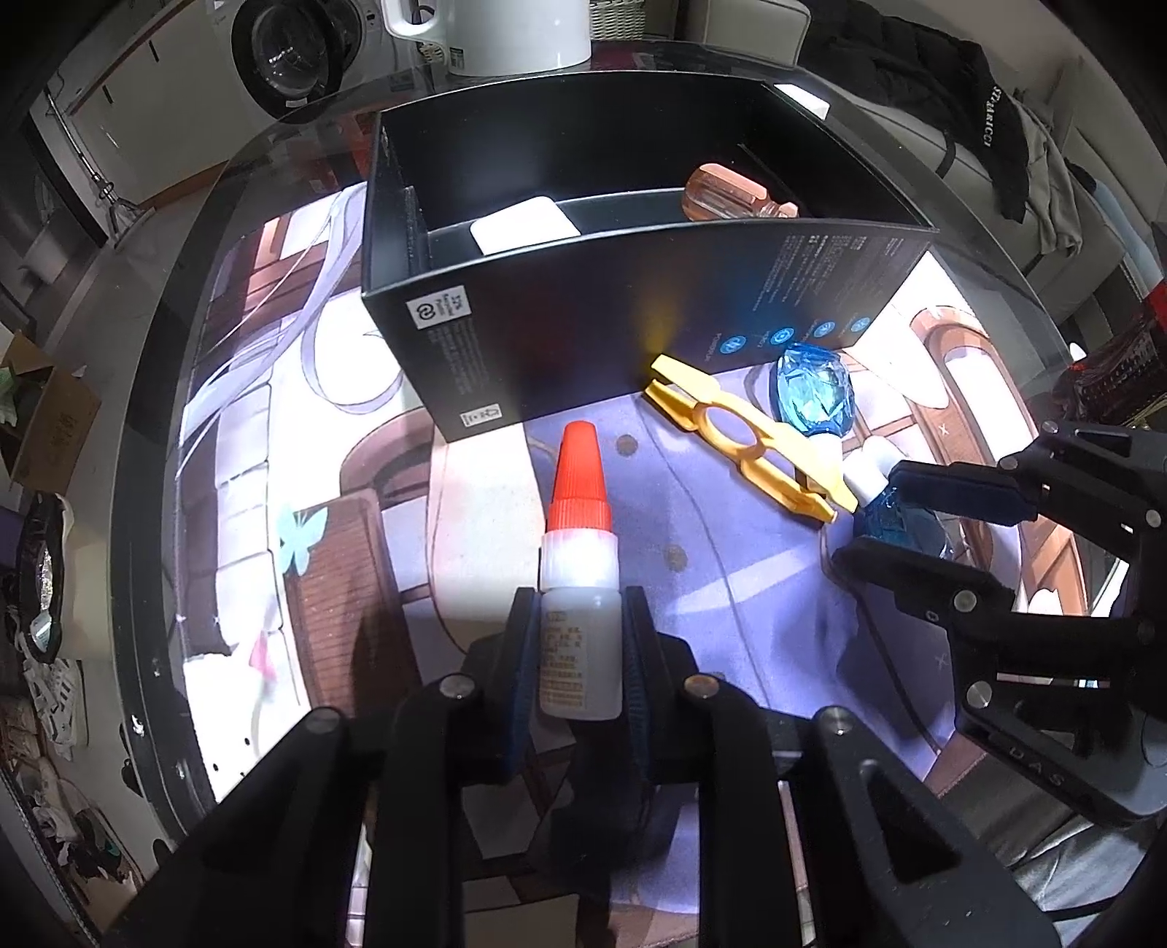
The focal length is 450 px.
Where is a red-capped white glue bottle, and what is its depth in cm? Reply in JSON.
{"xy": [581, 660], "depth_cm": 10.8}
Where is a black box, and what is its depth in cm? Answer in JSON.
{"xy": [524, 334], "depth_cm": 10.7}
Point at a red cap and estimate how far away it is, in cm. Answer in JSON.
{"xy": [577, 498], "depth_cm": 12.3}
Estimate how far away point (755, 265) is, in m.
0.10
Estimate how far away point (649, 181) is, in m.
0.19
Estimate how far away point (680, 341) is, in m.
0.13
